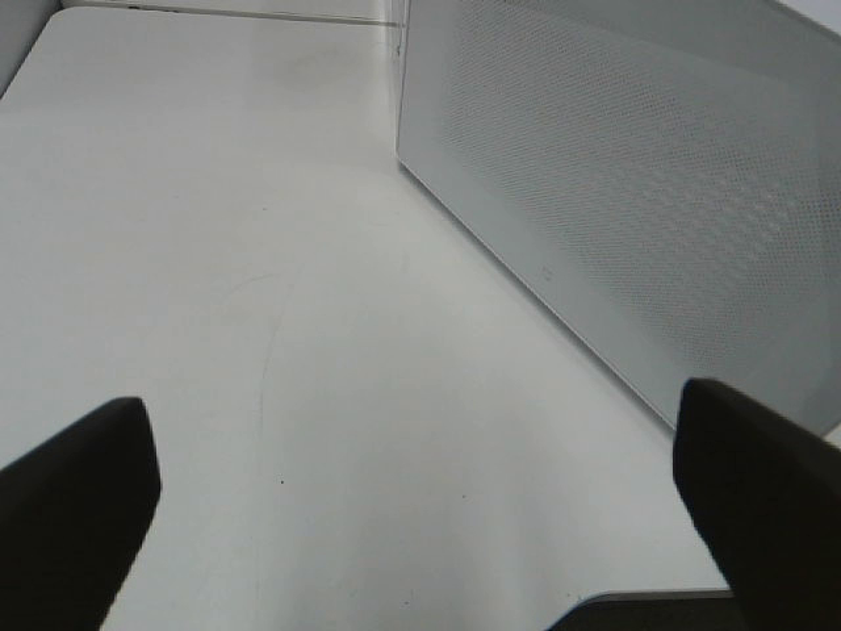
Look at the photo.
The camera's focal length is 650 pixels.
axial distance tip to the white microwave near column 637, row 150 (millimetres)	232
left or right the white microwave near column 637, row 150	right
